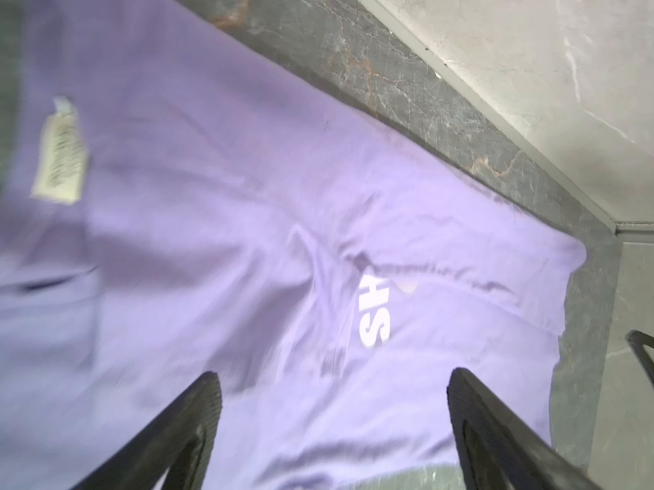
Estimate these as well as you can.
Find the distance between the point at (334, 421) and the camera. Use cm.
roughly 23.2 cm
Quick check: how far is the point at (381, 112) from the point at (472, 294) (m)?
roughly 0.212 m
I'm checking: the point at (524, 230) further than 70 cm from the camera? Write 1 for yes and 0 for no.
0
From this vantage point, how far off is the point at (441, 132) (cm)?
roughly 26.8 cm
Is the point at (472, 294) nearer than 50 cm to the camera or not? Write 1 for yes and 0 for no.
1
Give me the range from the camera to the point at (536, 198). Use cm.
roughly 36.3 cm
